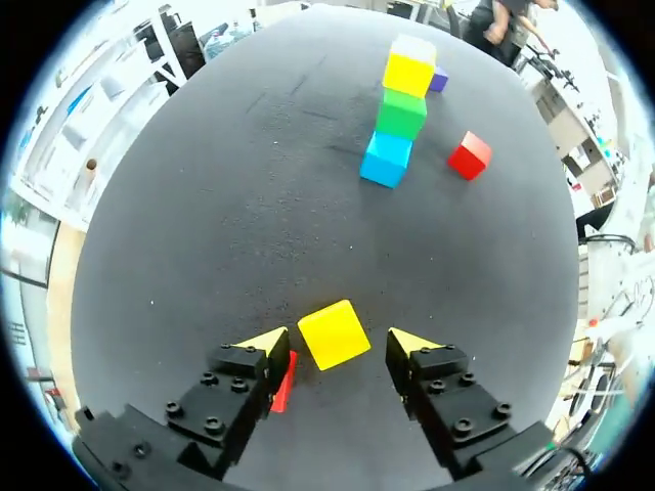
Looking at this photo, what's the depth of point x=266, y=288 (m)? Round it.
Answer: 0.14
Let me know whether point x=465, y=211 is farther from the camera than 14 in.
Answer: no
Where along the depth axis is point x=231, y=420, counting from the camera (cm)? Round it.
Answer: 4
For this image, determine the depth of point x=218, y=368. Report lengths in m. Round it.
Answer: 0.07
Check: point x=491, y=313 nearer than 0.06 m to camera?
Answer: no
